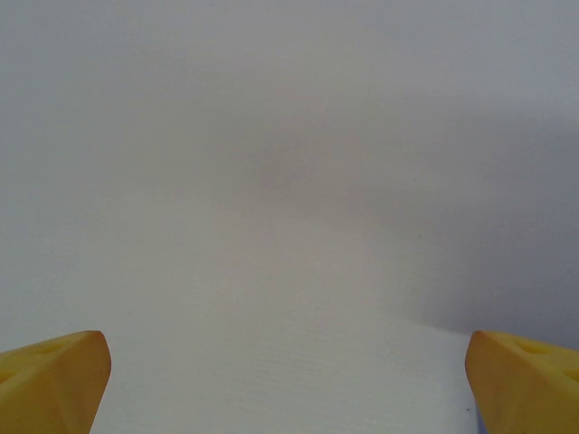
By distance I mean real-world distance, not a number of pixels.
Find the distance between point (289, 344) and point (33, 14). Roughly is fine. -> It's about 0.32m.
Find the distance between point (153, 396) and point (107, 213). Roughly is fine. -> It's about 0.13m.
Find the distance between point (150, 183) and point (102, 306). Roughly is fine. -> It's about 0.09m.
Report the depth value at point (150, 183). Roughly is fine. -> The depth is 0.25m.
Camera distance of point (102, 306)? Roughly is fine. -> The camera is 0.23m from point (102, 306).
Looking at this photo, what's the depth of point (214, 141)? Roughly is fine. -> It's about 0.26m away.
